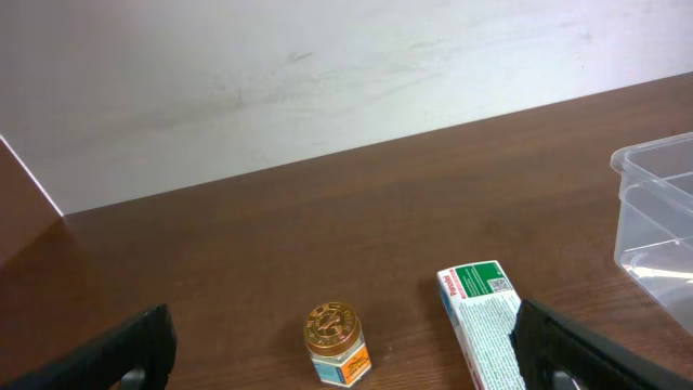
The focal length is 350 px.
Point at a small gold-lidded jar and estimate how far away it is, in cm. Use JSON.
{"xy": [332, 334], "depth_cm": 23.5}
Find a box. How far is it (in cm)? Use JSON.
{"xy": [480, 297], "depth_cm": 26.3}
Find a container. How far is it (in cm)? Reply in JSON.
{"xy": [653, 164], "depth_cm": 25.7}
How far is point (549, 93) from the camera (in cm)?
60.7
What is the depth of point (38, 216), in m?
0.632
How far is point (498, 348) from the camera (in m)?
0.227
